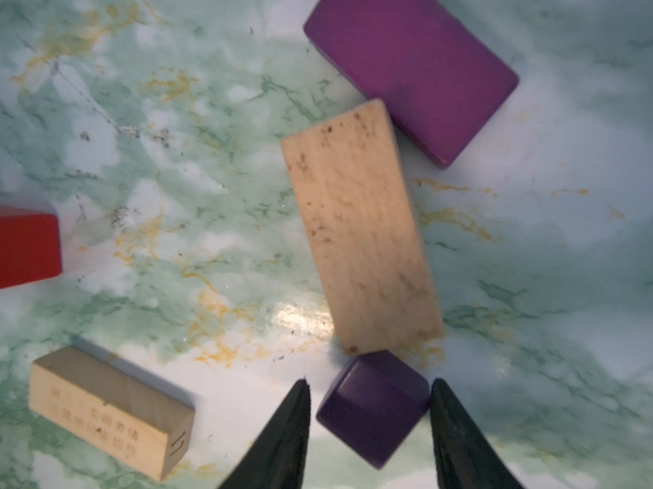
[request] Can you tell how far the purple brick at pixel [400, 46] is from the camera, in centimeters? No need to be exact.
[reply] 9 cm
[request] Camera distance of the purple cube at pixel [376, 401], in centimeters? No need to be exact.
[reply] 9 cm
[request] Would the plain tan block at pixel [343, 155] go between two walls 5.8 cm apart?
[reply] yep
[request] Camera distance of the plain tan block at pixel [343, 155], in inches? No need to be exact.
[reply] 3 in
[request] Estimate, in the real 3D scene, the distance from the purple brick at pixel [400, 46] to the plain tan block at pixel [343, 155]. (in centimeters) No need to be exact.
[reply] 4 cm
